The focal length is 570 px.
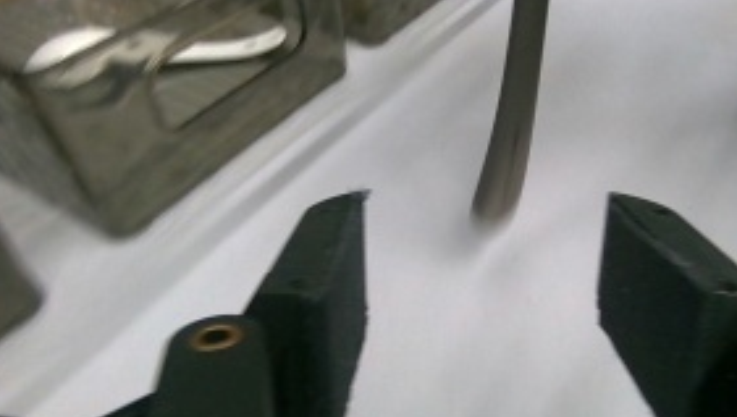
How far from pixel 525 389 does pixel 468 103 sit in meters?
0.158

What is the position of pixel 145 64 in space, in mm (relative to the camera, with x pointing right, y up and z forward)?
(-77, 50, 208)

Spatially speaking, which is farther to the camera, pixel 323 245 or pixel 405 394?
pixel 405 394

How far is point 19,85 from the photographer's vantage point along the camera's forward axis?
0.185 meters

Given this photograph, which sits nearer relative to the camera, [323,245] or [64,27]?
[323,245]

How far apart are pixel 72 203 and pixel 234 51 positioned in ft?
0.418

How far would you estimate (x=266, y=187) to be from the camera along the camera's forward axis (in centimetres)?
25.3

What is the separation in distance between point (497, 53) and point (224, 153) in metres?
0.165

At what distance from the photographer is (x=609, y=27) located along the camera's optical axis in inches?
13.31

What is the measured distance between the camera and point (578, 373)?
0.181 m

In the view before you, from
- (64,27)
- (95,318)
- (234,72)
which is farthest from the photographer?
(64,27)

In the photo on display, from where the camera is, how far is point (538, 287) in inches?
8.12

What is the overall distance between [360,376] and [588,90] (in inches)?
7.87

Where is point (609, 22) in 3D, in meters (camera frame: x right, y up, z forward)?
(0.153, 0.118, 0.343)

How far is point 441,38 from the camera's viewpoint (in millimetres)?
338

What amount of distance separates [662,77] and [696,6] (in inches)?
3.92

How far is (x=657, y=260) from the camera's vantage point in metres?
0.075

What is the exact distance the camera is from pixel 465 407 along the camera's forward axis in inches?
6.93

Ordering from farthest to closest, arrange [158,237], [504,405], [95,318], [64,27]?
1. [64,27]
2. [158,237]
3. [95,318]
4. [504,405]

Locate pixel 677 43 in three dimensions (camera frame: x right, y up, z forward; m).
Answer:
(0.187, 0.100, 0.323)

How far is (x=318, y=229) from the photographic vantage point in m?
0.092

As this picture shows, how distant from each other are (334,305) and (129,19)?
1.149ft
